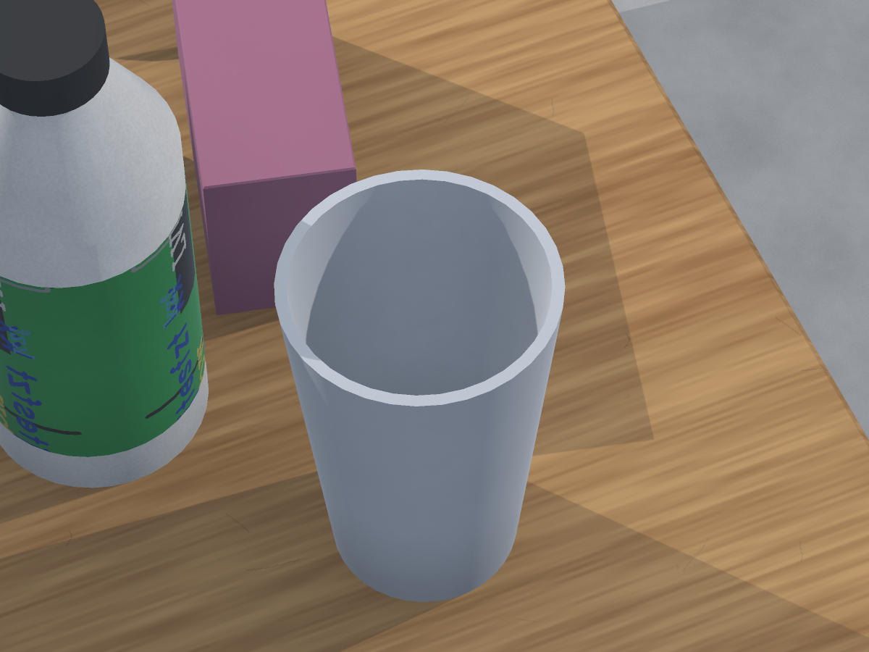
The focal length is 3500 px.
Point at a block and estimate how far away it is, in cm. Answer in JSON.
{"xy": [260, 132], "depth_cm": 90.8}
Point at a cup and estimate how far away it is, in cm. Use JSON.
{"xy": [420, 327], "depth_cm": 87.9}
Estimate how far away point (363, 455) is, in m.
0.828
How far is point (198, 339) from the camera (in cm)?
90.0
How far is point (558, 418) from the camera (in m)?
0.924
